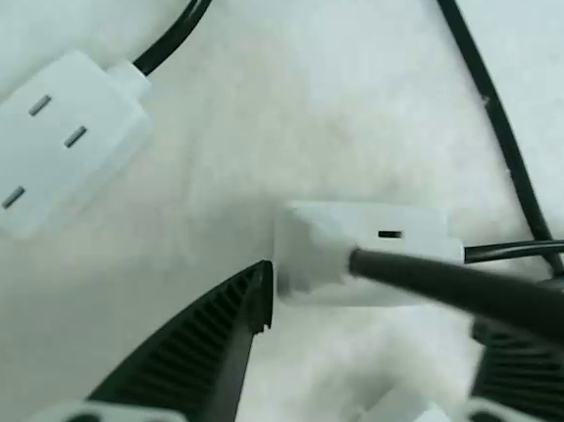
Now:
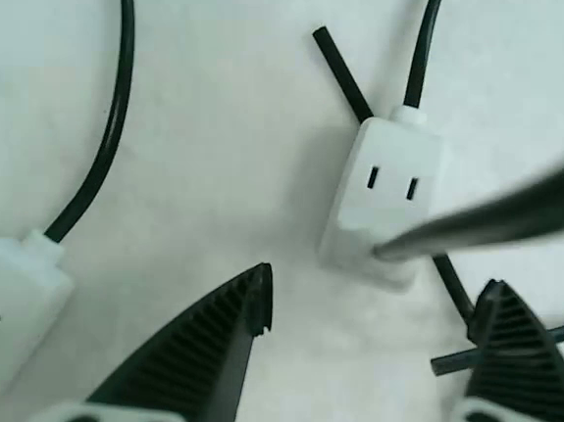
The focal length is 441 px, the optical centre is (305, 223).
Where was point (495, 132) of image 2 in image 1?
out of view
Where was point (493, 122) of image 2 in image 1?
out of view
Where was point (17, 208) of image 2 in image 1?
[102, 39]
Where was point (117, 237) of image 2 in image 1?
[201, 86]
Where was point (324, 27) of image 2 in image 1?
out of view
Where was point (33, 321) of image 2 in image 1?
[120, 140]
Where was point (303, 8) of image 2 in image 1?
out of view
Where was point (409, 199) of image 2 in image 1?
moved
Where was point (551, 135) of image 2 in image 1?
out of view
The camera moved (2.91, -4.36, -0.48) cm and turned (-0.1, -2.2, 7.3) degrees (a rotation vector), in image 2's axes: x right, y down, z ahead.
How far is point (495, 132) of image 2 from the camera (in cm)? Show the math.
Match in image 1: out of view, so can't triangulate
Depth by eye: about 15.7 cm
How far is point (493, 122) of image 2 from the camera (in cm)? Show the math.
Match in image 1: out of view, so can't triangulate
Depth by eye: about 15.7 cm
